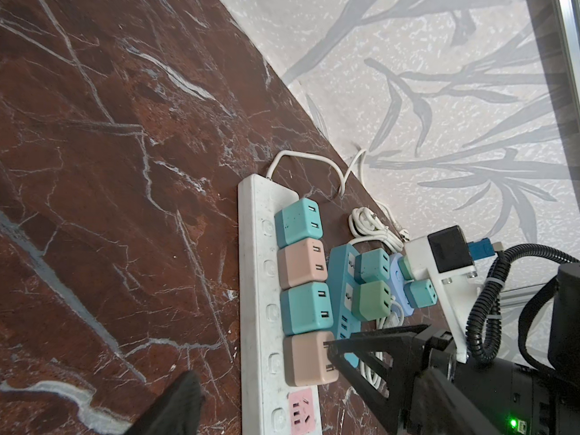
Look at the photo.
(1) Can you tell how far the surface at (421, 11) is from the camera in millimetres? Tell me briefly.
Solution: I'd say 438 mm.
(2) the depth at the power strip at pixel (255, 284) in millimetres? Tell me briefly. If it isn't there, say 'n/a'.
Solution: Somewhere near 291 mm.
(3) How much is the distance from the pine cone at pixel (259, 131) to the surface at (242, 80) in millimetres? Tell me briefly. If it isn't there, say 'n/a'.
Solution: n/a
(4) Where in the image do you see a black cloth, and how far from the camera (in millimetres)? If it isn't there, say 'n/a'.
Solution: n/a
